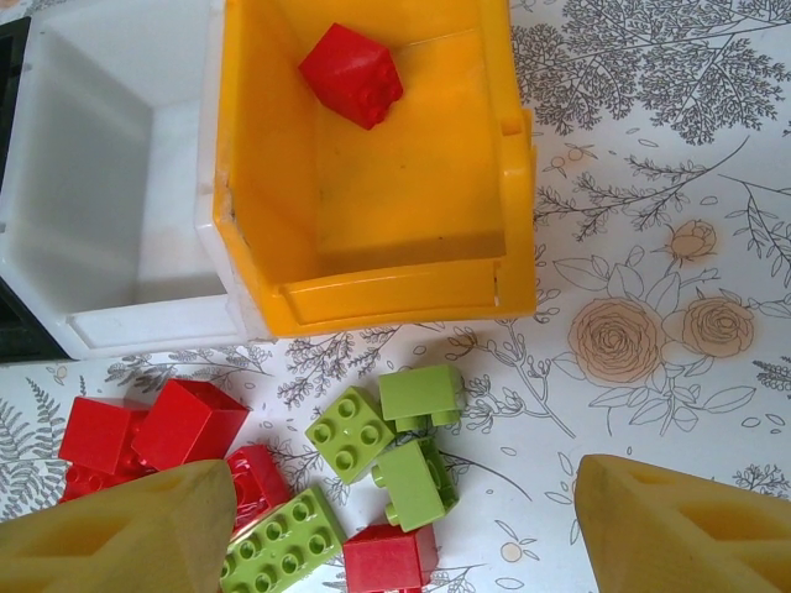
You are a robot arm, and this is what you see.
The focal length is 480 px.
How much should the hand move in the plane normal to the approach direction to point right at the green brick at (287, 544)?
=> 0.052 metres to the left and 0.127 metres down should do it.
Relative to the gripper, how far over to the left or right is the fern-printed table sheet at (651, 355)?
=> Just about 0.110 metres to the right.
Report the distance the orange bin at (397, 222) lies ahead of the fingertips along the gripper's heading.
=> Roughly 0.174 metres.
How would you describe where the white bin at (105, 197) is, relative to the fingers, on all three gripper axes?
=> The fingertips need to go 0.168 metres to the left, 0.007 metres up and 0.204 metres forward.
